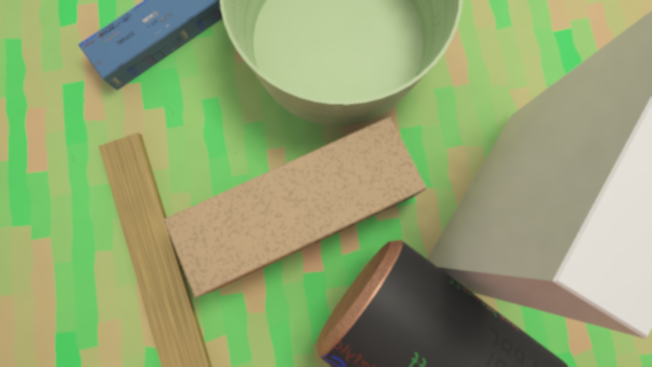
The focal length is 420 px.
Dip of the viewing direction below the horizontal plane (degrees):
81
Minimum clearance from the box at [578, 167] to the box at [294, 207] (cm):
2.7
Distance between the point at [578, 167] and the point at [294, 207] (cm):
13.7
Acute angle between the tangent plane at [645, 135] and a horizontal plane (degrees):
0
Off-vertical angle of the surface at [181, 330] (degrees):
90
